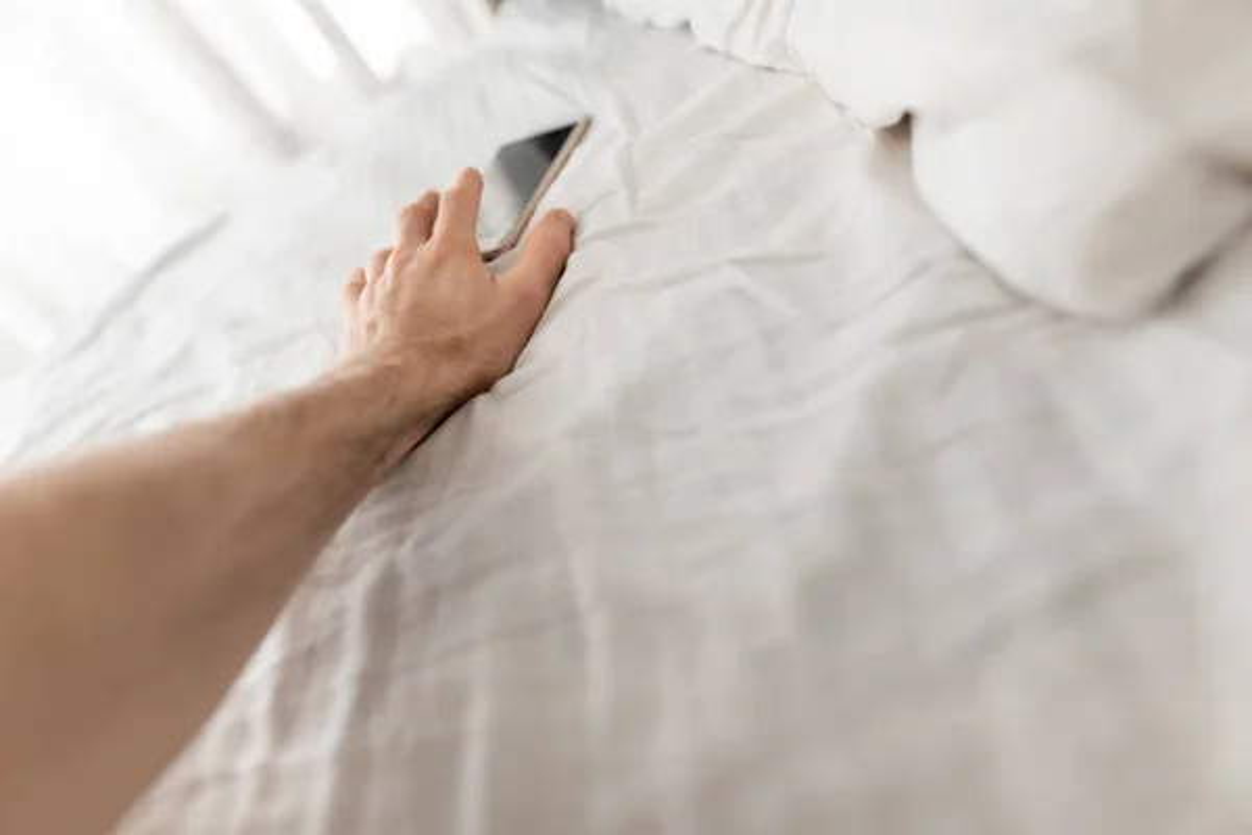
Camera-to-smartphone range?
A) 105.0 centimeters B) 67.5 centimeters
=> A) 105.0 centimeters
